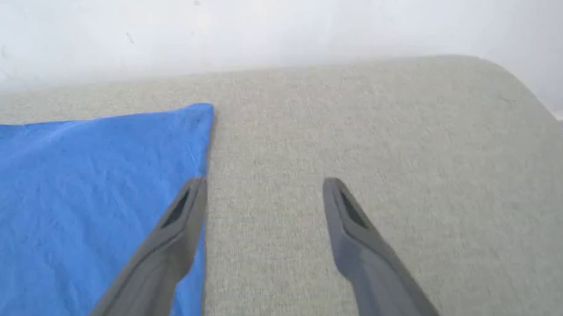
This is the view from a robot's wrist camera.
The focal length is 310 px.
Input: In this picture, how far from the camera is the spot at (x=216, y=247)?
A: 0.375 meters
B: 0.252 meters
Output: B
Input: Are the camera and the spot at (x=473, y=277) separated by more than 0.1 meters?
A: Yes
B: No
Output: A
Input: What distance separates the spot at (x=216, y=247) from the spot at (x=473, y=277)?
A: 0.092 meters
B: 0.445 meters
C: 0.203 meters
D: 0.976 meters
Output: C
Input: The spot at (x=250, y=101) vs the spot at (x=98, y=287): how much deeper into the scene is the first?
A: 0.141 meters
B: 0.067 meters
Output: A
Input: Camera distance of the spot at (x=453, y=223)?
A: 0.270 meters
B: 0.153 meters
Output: A
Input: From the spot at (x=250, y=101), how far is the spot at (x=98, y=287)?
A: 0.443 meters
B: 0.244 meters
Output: B
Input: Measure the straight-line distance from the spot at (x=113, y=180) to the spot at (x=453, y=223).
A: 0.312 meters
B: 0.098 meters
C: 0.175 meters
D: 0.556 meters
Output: A
